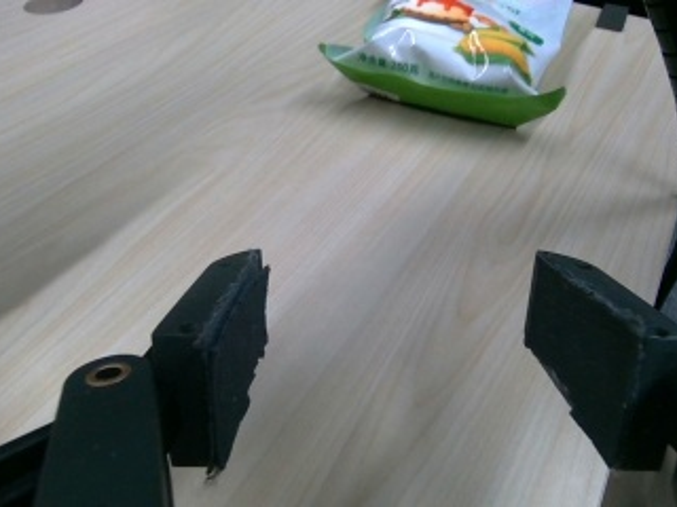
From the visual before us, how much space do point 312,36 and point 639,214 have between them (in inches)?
10.54

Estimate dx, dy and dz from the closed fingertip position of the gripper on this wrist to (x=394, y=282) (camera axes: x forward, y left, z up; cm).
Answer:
(9.7, -1.1, -0.6)

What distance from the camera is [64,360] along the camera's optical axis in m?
0.193

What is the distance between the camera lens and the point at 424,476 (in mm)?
158

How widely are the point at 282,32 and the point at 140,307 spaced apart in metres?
0.262

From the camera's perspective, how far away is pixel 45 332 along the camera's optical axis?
20.1 centimetres

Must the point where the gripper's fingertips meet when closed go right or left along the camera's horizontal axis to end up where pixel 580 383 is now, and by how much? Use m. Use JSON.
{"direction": "right", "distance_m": 0.030}

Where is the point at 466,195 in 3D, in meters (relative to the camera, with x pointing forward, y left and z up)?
(0.244, -0.069, 0.031)

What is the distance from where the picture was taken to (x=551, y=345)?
93 millimetres

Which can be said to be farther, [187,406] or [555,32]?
[555,32]

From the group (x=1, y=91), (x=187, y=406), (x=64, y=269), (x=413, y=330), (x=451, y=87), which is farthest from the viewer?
(x=1, y=91)

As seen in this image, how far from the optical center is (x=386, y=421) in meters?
0.171

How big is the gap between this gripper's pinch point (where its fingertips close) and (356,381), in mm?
81

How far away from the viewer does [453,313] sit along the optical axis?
0.198 meters

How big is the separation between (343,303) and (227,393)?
0.422 ft

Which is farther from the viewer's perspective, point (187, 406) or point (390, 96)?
point (390, 96)

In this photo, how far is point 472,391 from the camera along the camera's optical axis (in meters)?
0.176

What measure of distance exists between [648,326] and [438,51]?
22.5 cm

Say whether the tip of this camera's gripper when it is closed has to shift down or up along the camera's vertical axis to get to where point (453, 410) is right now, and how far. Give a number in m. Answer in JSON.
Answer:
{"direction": "down", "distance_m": 0.052}

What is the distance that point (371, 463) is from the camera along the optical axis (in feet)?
0.530

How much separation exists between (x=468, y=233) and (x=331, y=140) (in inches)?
4.10

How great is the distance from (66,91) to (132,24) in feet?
0.339

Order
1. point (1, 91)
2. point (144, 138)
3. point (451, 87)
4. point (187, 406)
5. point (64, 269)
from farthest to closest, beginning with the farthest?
point (1, 91) → point (144, 138) → point (451, 87) → point (64, 269) → point (187, 406)

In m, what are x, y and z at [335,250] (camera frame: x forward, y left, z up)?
(0.224, 0.001, 0.002)

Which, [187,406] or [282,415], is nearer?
[187,406]

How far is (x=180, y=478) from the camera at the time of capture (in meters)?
0.161

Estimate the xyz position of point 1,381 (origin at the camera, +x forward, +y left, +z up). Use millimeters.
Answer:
(187, 134, -51)
